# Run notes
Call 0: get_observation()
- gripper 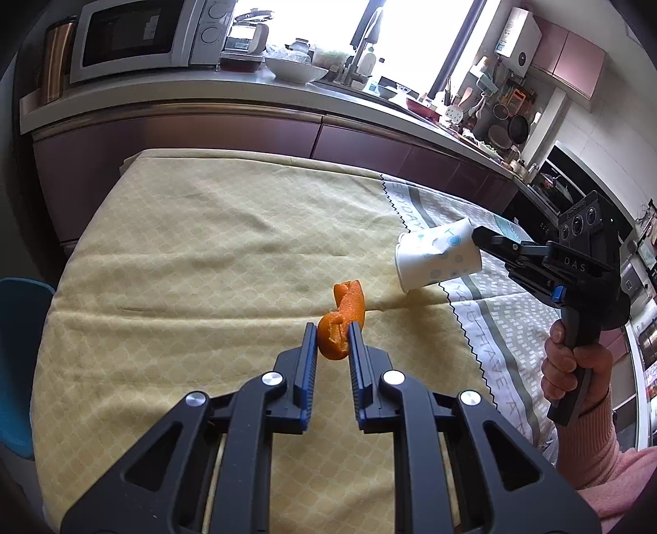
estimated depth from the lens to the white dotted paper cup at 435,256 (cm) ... 20
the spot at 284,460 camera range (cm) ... 11
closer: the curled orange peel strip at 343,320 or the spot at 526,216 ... curled orange peel strip at 343,320
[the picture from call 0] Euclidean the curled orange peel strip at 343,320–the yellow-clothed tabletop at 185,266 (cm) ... 13
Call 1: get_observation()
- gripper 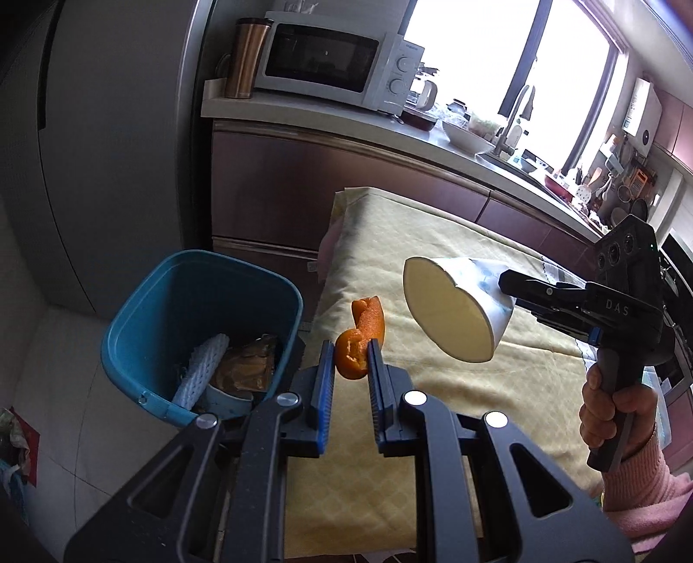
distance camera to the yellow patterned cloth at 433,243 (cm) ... 35
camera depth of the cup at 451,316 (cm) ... 16
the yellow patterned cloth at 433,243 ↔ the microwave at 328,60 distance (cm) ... 57
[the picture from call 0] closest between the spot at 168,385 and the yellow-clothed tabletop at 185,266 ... spot at 168,385
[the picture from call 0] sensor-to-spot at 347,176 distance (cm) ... 36
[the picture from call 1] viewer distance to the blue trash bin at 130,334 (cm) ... 21
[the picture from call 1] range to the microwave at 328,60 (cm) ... 52
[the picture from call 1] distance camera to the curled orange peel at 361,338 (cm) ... 12
